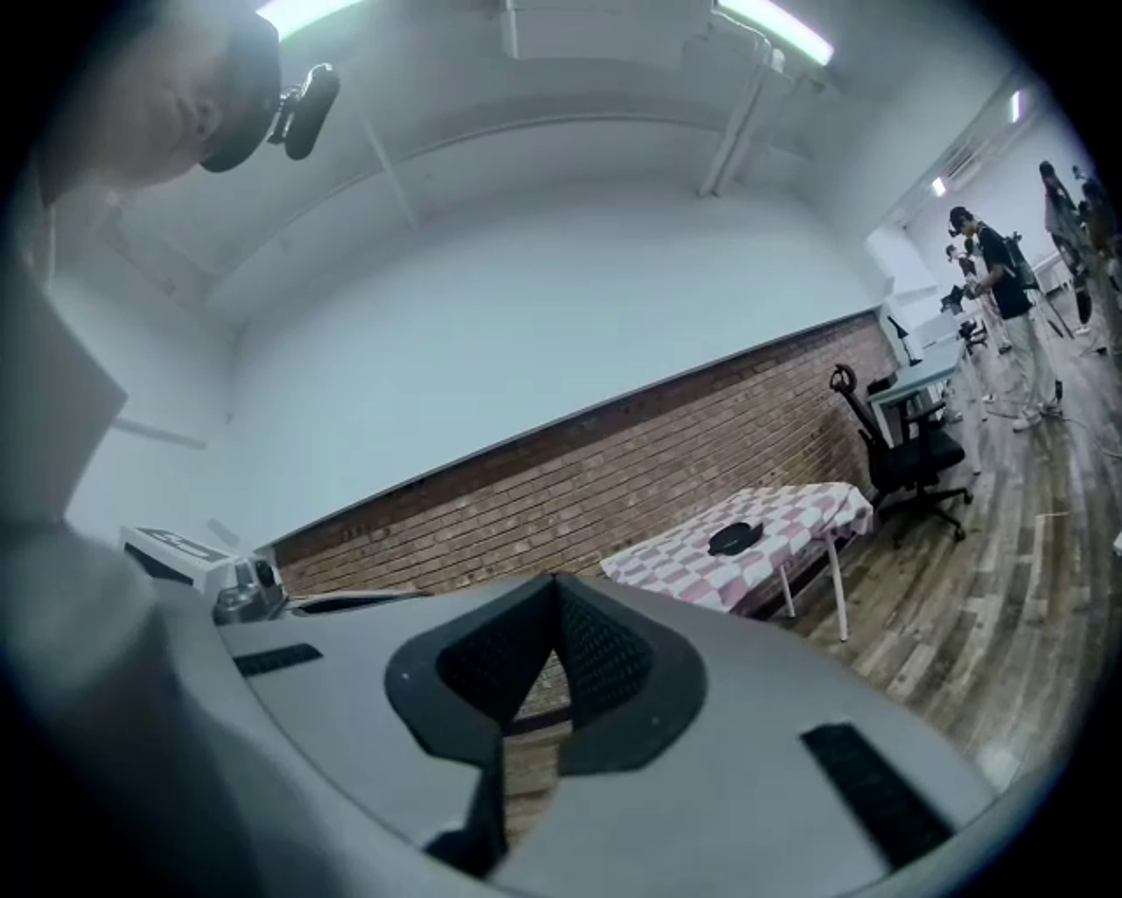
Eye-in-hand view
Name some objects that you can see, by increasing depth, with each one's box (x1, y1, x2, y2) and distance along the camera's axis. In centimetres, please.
- black round object: [708, 523, 763, 556]; 71.7 cm
- pink checkered tablecloth: [601, 482, 873, 612]; 81.4 cm

